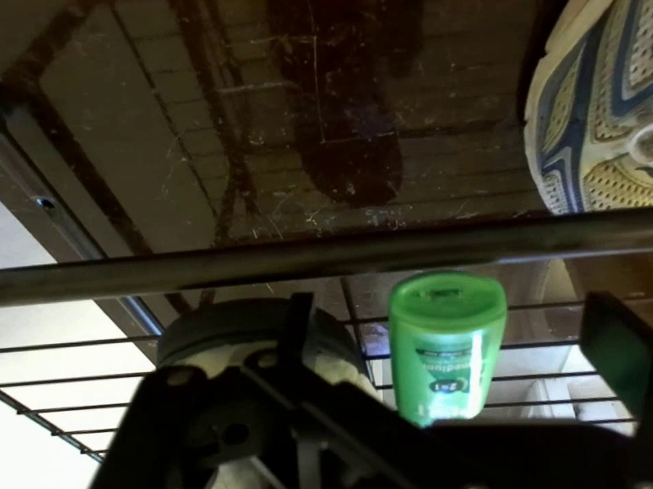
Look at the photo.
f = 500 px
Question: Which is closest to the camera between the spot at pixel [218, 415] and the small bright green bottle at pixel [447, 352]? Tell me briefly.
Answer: the spot at pixel [218, 415]

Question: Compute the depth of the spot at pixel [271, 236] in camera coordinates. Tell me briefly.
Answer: Estimated at 38.8 centimeters.

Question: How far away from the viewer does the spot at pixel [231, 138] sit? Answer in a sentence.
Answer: I'd estimate 31.9 centimeters.

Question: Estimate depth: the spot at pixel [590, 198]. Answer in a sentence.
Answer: It's about 26.8 centimeters away.

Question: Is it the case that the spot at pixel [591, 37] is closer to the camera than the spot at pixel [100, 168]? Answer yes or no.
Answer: yes

